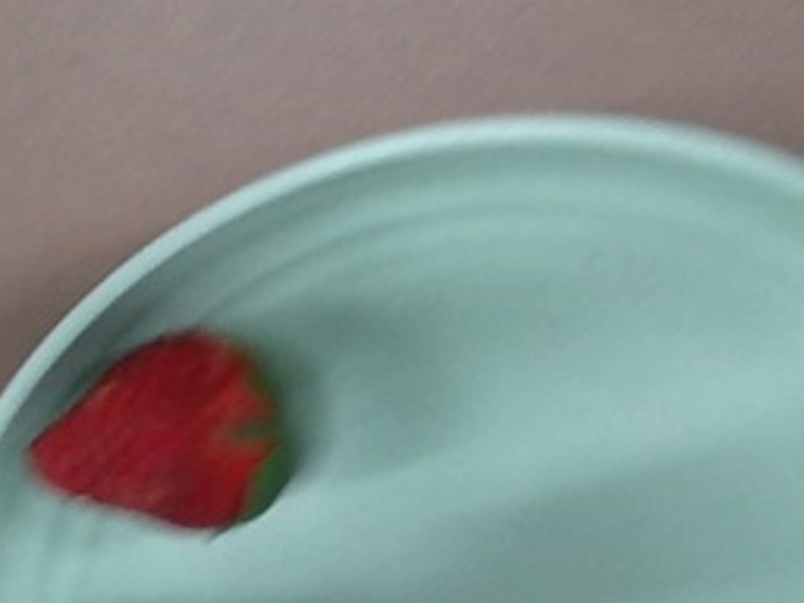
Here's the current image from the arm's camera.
Hey, how wide's the strawberry at x=177, y=434 (mm)? Return JSON.
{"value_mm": 33}

Find the distance between the pale mint-green round plate and the camera. Measure in mm. Return JSON.
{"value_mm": 207}

Guess how far the strawberry at x=177, y=434 is from the lens. Measure in mm. Return JSON.
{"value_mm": 190}

